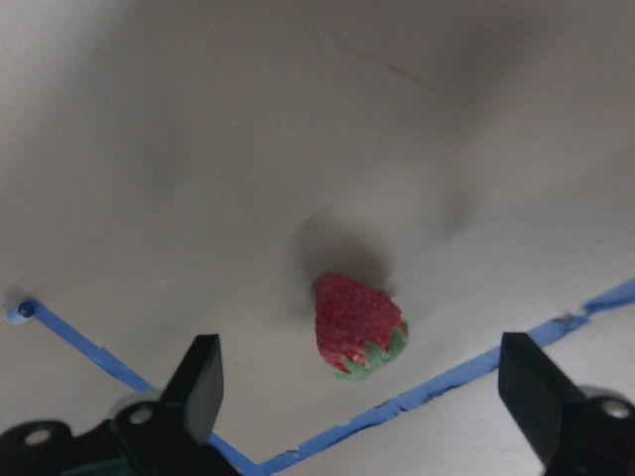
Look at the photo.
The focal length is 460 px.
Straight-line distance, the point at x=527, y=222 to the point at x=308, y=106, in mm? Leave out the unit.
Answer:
81
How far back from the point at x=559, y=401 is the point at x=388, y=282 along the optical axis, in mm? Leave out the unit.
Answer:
64
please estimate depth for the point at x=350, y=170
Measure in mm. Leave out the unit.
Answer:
150
